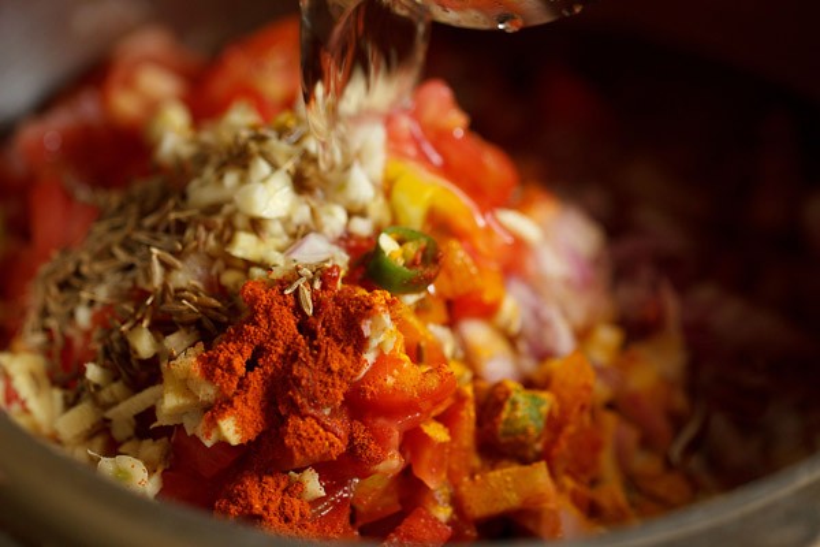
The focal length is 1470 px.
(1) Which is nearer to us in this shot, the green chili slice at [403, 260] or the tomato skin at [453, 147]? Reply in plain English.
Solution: Between the green chili slice at [403, 260] and the tomato skin at [453, 147], the one closer to the camera is the green chili slice.
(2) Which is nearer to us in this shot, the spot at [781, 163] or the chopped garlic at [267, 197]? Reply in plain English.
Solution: Between the spot at [781, 163] and the chopped garlic at [267, 197], the one closer to the camera is the chopped garlic at [267, 197].
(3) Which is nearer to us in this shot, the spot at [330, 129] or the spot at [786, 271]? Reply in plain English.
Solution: Between the spot at [330, 129] and the spot at [786, 271], the one closer to the camera is the spot at [330, 129].
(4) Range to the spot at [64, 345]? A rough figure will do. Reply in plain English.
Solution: In camera coordinates, the spot at [64, 345] has a depth of 23 cm.
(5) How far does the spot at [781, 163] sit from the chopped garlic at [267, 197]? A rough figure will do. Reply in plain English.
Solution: distance from the chopped garlic at [267, 197] to the spot at [781, 163] is roughly 12 cm
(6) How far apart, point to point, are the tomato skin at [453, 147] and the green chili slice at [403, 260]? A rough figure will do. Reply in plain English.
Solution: A straight line from the tomato skin at [453, 147] to the green chili slice at [403, 260] would be 4 cm long.
